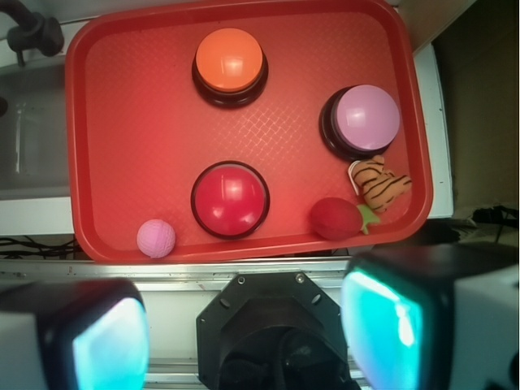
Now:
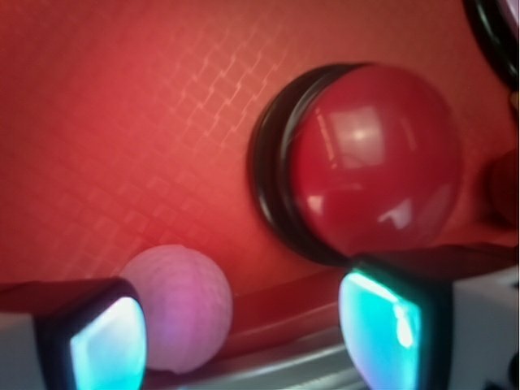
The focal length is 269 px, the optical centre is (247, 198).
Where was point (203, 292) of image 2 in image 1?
[159, 229]
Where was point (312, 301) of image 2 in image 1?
[206, 249]
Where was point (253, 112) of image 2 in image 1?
[195, 173]
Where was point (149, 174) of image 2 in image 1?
[155, 192]
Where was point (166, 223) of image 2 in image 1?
[158, 211]
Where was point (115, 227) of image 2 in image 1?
[141, 210]
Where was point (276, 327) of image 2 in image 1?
[188, 254]
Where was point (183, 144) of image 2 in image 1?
[168, 183]
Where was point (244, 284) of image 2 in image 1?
[183, 239]
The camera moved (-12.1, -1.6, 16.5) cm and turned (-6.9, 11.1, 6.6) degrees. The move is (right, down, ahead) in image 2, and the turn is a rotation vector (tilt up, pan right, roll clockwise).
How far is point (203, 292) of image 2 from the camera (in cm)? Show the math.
In image 1: (159, 229)
Lens distortion: small
With the camera's turn undone = (159, 229) rotated by (6.9, -11.1, -6.6) degrees = (101, 212)
Parallax in x = 101 - 203 = -102 px
Pixels from centre = 101 - 247 = -146 px
Depth = (focal length * move right - pixels from centre * move ahead) / parallax = (269 * (-12.1) - (-146) * 16.5) / (-102) = (-3254.9 - (-2409)) / (-102) = -845.9 / (-102) = 8.3 cm
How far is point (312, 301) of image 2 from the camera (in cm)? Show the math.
In image 1: (206, 249)
Lens distortion: small
With the camera's turn undone = (206, 249) rotated by (6.9, -11.1, -6.6) degrees = (156, 225)
Parallax in x = 156 - 312 = -156 px
Pixels from centre = 156 - 247 = -91 px
Depth = (focal length * move right - pixels from centre * move ahead) / parallax = (269 * (-12.1) - (-91) * 16.5) / (-156) = (-3254.9 - (-1501.5)) / (-156) = -1753.4 / (-156) = 11.2 cm
